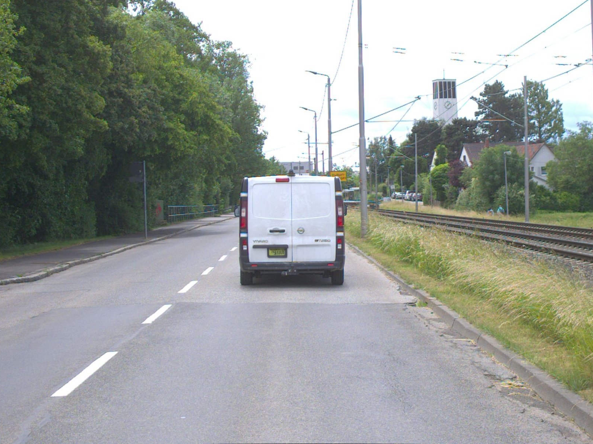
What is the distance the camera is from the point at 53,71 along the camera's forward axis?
35728 mm

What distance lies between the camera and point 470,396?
1003 cm

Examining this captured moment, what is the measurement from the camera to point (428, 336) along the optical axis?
47.3 feet

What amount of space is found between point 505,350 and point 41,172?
33.9 meters

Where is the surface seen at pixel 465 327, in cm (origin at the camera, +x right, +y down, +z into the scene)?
(202, 126, 1516)

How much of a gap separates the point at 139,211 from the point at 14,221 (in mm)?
19079

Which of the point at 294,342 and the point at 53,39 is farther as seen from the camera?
the point at 53,39

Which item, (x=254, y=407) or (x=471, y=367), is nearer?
(x=254, y=407)

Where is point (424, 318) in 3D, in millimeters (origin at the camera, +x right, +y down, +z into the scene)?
(1669, 1251, 16508)

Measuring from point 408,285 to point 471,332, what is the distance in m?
7.88

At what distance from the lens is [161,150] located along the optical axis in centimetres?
5705

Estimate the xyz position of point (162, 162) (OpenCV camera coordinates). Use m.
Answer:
(-6.23, -2.76, 59.20)

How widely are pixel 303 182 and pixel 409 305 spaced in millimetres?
3511

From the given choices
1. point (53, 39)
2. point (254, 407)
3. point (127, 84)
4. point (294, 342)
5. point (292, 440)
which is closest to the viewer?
point (292, 440)

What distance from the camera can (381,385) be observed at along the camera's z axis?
10.7 meters

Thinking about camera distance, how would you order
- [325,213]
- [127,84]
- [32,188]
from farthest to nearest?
[127,84] > [32,188] > [325,213]

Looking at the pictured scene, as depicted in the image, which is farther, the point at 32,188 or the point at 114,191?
the point at 114,191

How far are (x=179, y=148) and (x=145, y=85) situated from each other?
38.3 ft

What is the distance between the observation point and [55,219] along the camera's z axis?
155 ft

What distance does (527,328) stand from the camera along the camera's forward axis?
13.6 m

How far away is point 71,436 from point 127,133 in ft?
134

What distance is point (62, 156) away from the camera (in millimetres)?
43220

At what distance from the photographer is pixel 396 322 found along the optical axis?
16.1 m
